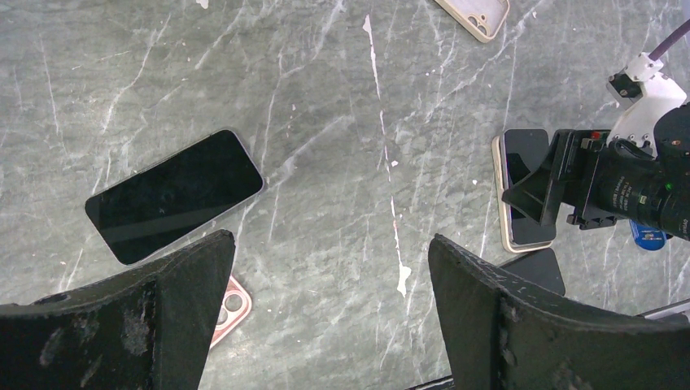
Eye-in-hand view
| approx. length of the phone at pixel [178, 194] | 15 cm |
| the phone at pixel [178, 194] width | 7 cm |
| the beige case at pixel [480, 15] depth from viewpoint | 46 cm |
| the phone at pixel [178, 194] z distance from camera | 33 cm |
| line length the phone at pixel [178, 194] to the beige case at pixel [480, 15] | 43 cm |
